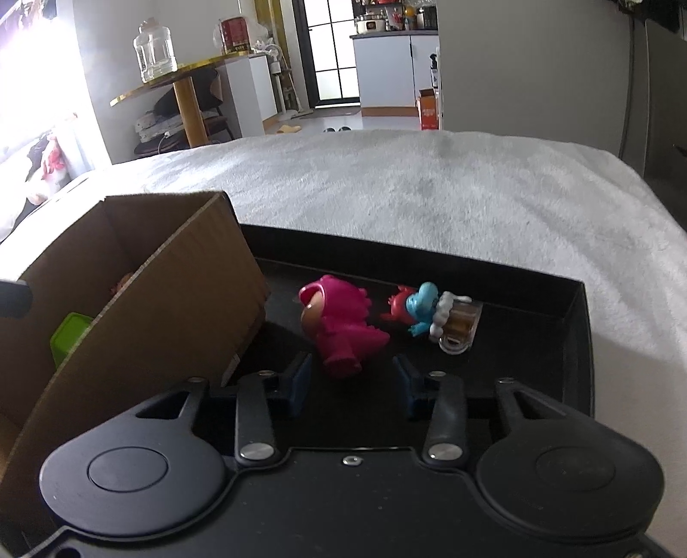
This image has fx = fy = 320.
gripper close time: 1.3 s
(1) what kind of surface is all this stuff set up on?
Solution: A fuzzy white cover, likely a bed
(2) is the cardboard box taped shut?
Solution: No, it's open
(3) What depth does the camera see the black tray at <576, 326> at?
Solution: 158 mm
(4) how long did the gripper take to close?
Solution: The gripper took 1.3 s to close.
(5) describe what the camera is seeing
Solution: A black gripper faces a black tray holding a pink hooded toy, a small red and blue toy and a little clear mug, with an open cardboard box on the left and a room with a kitchen area behind.
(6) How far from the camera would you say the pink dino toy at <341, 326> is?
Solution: 171 mm
